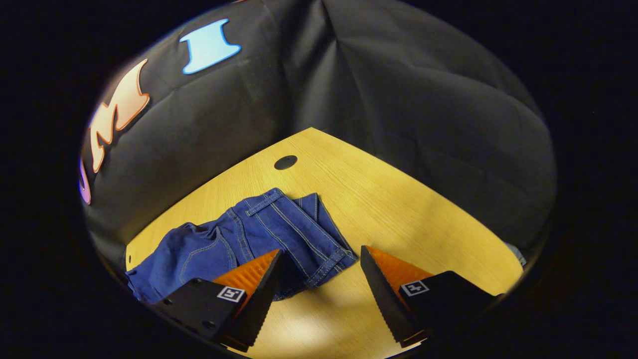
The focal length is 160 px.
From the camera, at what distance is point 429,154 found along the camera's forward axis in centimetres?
47.3

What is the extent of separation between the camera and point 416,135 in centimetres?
47.7

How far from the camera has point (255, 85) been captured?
0.38 metres

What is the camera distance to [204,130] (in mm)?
364

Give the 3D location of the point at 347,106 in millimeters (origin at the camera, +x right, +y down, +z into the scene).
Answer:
(112, -337, 548)

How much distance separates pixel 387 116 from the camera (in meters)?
0.52

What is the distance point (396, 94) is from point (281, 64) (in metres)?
0.41

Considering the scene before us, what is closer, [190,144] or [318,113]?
[190,144]

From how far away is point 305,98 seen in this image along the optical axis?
49.6 cm

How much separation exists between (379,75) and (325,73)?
196mm

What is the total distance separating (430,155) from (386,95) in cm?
29.4

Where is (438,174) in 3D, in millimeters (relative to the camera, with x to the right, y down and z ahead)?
(456, -39, 483)

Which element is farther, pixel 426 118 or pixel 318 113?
pixel 318 113

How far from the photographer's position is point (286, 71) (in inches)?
15.88

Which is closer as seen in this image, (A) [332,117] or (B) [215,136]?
(B) [215,136]

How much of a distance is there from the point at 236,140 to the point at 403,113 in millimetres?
570

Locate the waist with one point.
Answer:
(279,219)

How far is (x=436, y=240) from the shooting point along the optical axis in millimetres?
124
